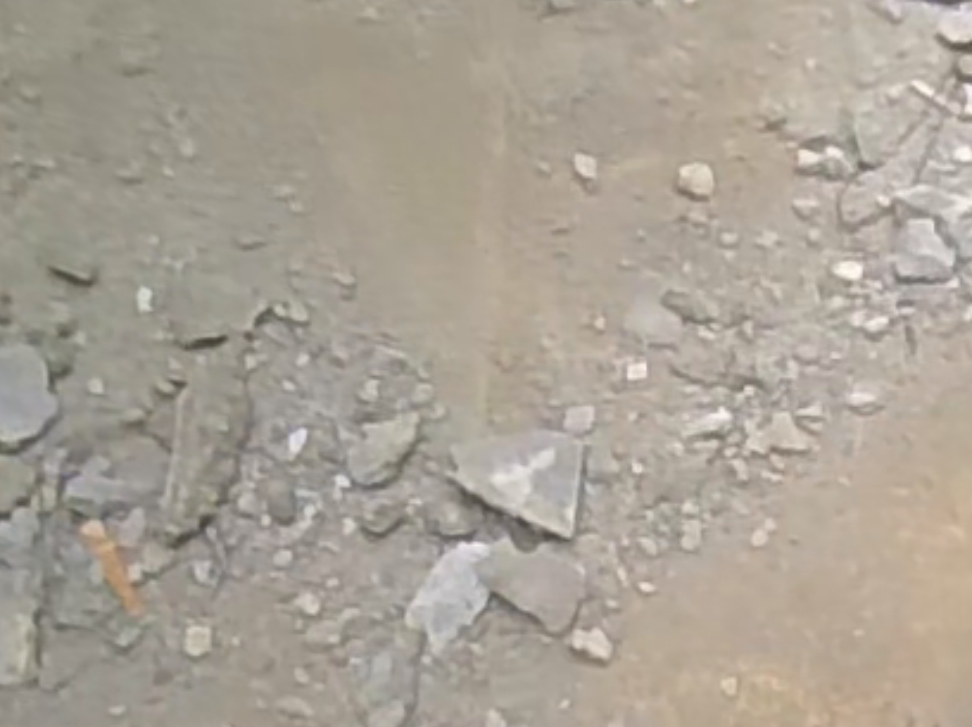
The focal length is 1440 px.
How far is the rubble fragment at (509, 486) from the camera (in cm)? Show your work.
Opposite edges: (449, 474), (583, 474)
Real size ~ 5.1 cm
Size in the image = 583 - 449 = 134 px
Distance from the camera = focal length * real size / size in the image = 1440 * 5.1 / 134 = 54.8 cm
